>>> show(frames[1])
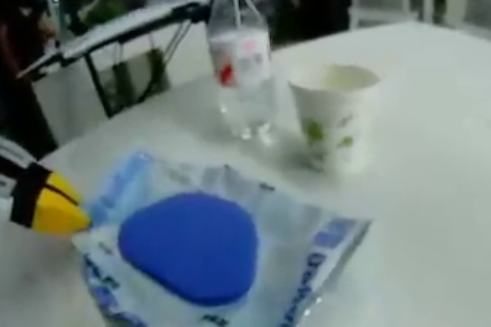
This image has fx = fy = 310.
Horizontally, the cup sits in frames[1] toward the right.
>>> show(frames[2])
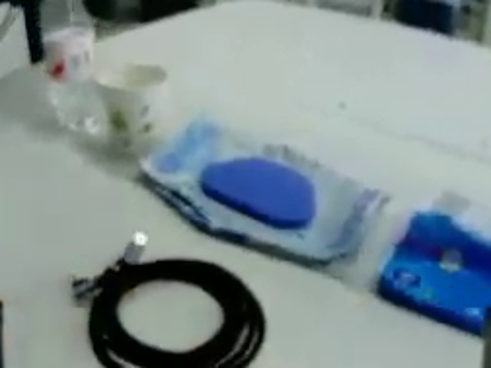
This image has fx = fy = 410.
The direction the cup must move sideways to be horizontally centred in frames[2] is right.
